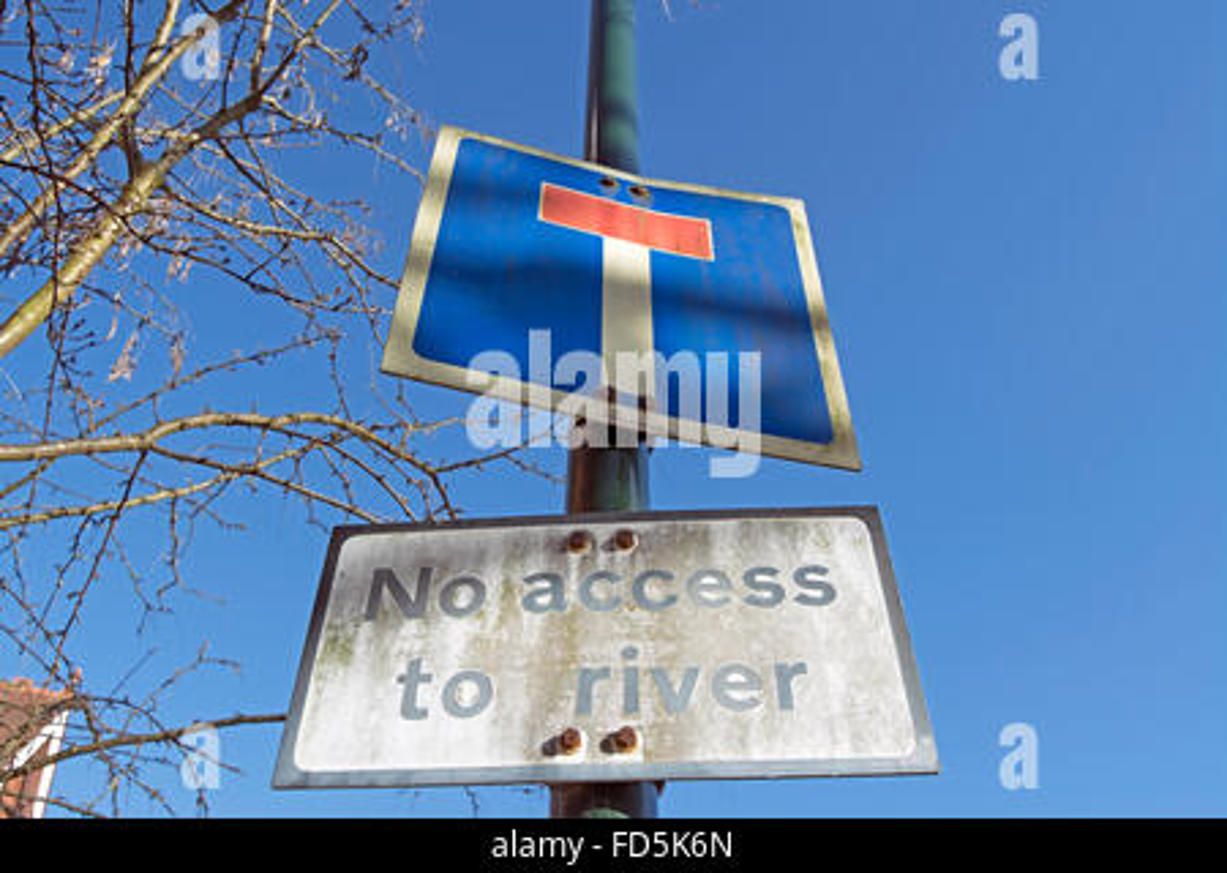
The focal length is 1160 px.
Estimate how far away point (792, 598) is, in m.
0.97
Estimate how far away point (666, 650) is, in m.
0.93
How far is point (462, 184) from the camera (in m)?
1.36
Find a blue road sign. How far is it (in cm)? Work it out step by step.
Location: (623, 304)
Opposite edges: (415, 233), (841, 380)
Span in the image = √((841 − 415)² + (380 − 233)²) = 451 px
Real span ≈ 48.0 cm
Distance = focal length × real span / span in the image = 1160 × 48.0 / 451 = 123.5 cm
